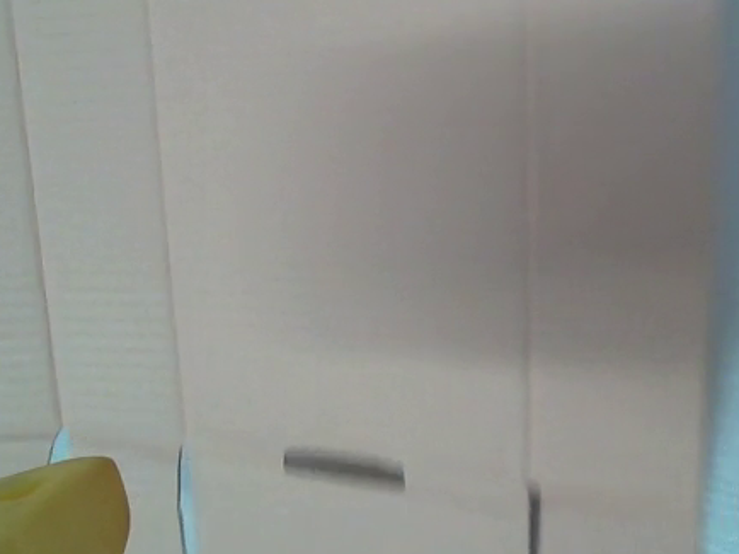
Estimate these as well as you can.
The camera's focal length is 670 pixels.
**Is pixel (721, 171) more remote from the camera than pixel (40, 530)?**
Yes

**Do you think pixel (65, 522) or pixel (445, 553) is closer to the camera? Tell me briefly.**
Pixel (65, 522), by the look of it.

**what is distance of pixel (620, 517) to the camera
Tell me briefly.**
Roughly 152 mm from the viewpoint.

**distance from pixel (620, 517) to pixel (612, 467)? Tell me briefly.**
Around 11 mm.

**Give the depth of pixel (441, 462) relative to the camera. Tell me briefly.**
The camera is 172 mm from pixel (441, 462).

**What is the direct line distance between pixel (40, 530) and pixel (445, 553)? Tell me briefly.**
I get 117 mm.

